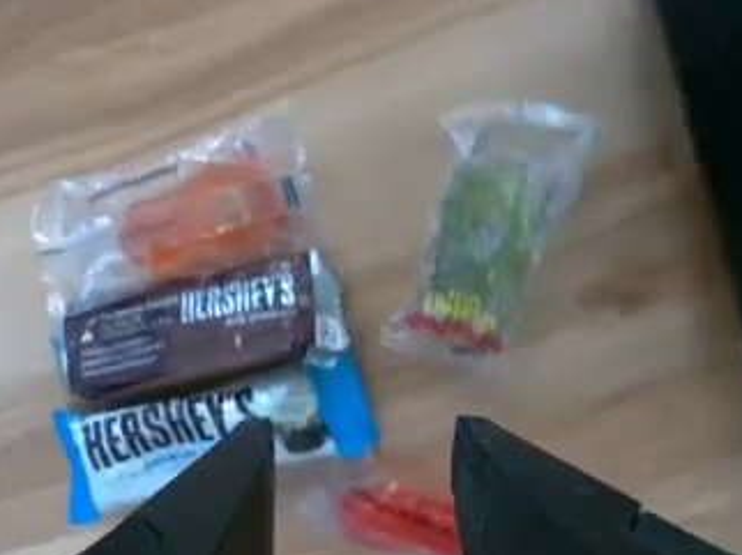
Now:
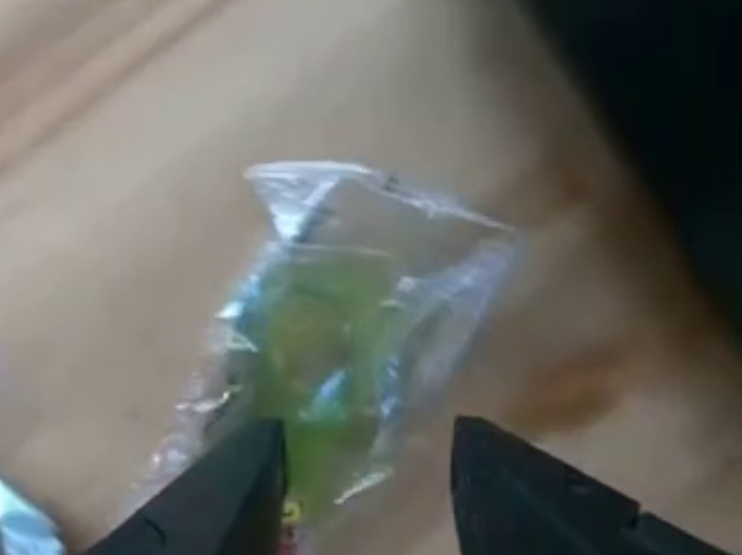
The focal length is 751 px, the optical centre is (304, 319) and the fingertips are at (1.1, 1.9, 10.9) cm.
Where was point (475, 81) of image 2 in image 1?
[633, 87]
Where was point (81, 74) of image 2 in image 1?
[397, 28]
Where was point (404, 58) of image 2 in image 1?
[591, 62]
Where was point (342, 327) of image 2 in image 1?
[503, 200]
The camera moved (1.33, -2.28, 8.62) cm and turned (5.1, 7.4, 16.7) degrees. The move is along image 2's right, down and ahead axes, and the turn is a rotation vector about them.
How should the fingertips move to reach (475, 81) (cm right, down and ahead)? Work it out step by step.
Match in image 1: (633, 87)
Lens distortion: small, but the shift is too small to rely on once the turn is undone
Estimated depth ≈ 10.8 cm
Right of the camera = (x - centre x) · depth / focal length = (475 - 304) · 10.8 / 751 = 2.5 cm
Down from the camera = (y - centre y) · depth / focal length = (81 - 319) · 10.8 / 751 = -3.4 cm
From the fingertips = (right, down, depth) - fingertips = (2.5, -3.4, 10.8) - (1.1, 1.9, 10.9) = (1.4, -5.3, -0.1) cm
Is that point where the fingertips would close? no
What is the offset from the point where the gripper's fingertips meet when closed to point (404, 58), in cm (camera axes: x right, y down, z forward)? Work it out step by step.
Match in image 1: (591, 62)
Lens distortion: small, but the shift is too small to rely on once the turn is undone
Estimated depth ≈ 10.7 cm
Right of the camera = (x - centre x) · depth / focal length = (404 - 304) · 10.7 / 751 = 1.4 cm
Down from the camera = (y - centre y) · depth / focal length = (58 - 319) · 10.7 / 751 = -3.7 cm
From the fingertips = (right, down, depth) - fingertips = (1.4, -3.7, 10.7) - (1.1, 1.9, 10.9) = (0.3, -5.6, -0.2) cm
Is that point where the fingertips would close? no
